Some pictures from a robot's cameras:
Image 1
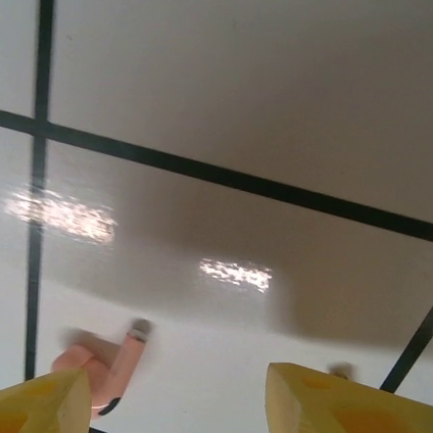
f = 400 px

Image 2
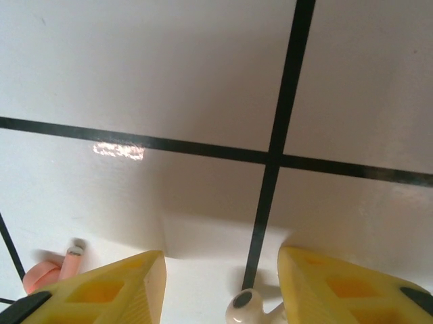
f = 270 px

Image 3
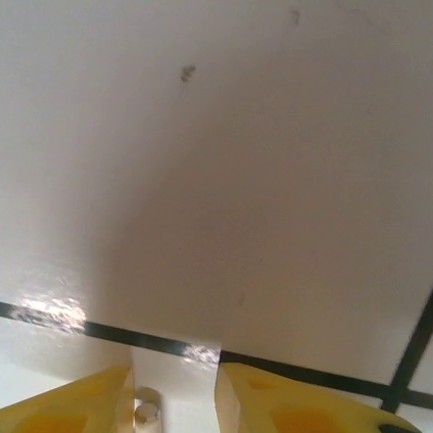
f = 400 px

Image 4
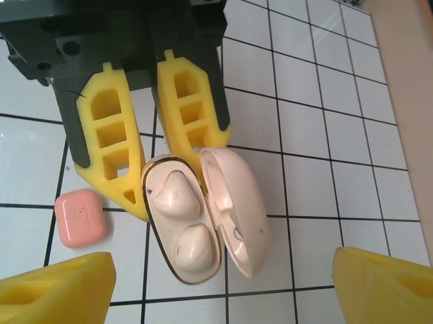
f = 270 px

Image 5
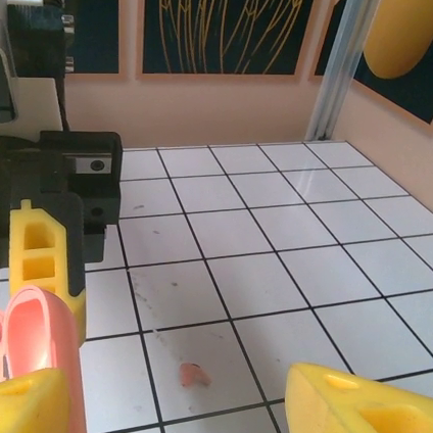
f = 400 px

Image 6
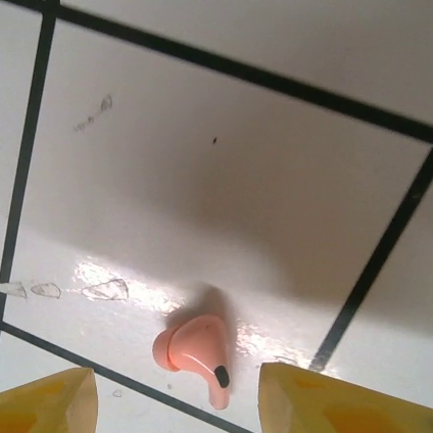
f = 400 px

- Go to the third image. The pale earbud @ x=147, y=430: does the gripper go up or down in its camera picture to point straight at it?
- down
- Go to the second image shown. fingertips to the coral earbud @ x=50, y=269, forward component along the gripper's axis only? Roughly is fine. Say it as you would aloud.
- one centimetre
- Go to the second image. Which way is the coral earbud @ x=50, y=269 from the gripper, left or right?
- left
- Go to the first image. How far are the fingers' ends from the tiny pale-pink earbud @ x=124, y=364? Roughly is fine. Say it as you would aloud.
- two centimetres
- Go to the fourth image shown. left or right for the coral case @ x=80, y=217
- left
